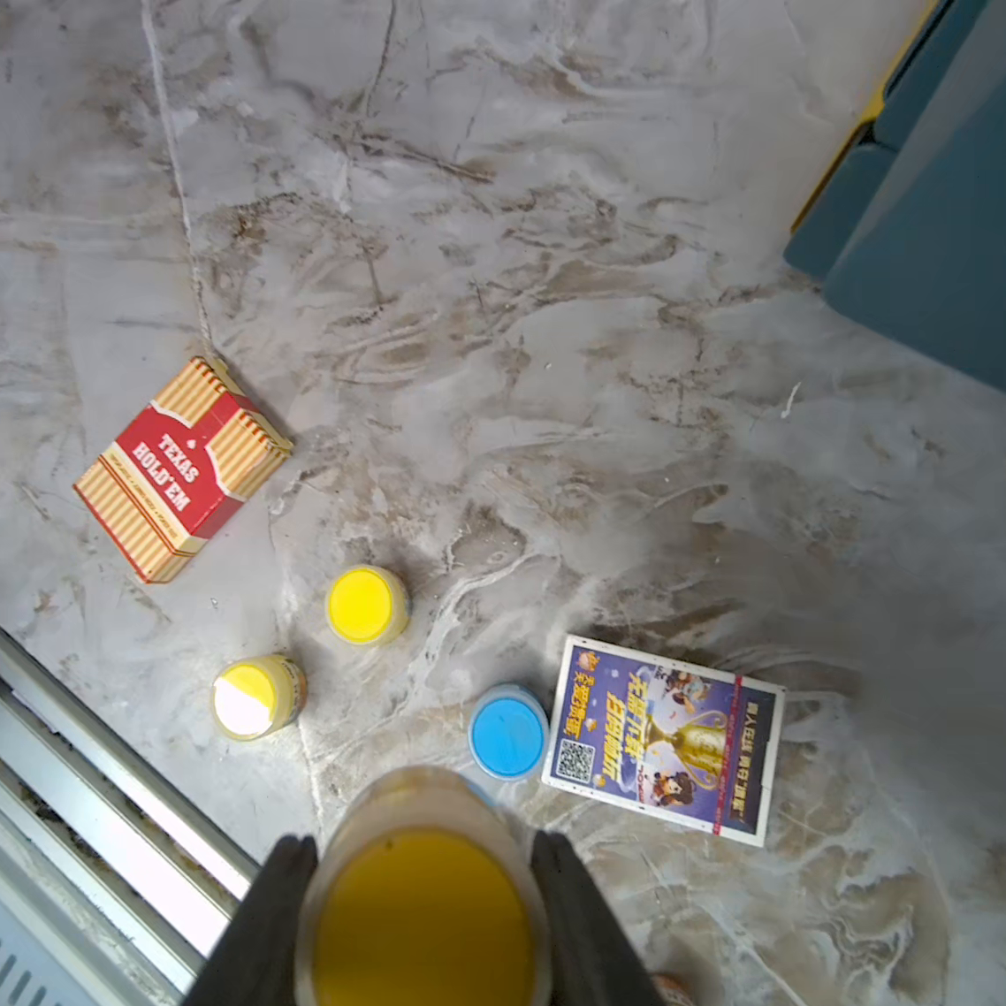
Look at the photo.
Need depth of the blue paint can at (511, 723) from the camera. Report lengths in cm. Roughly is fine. 24 cm
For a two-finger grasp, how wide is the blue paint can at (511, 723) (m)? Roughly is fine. 0.03 m
